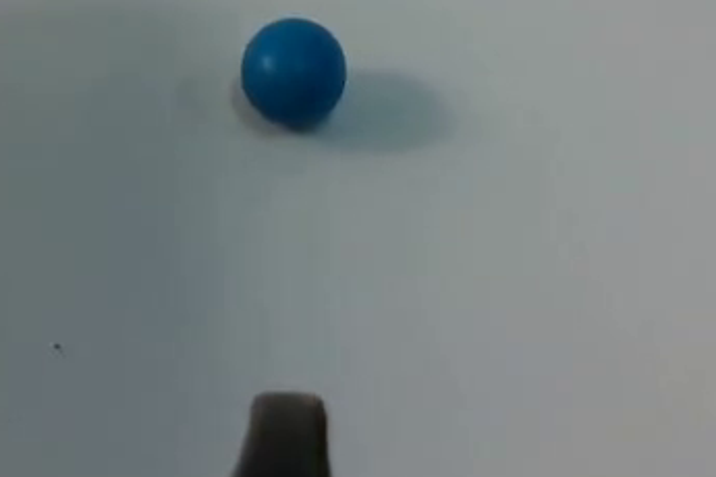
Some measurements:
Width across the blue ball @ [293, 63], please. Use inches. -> 1.7 inches
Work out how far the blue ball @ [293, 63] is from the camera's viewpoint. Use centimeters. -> 50.0 centimeters
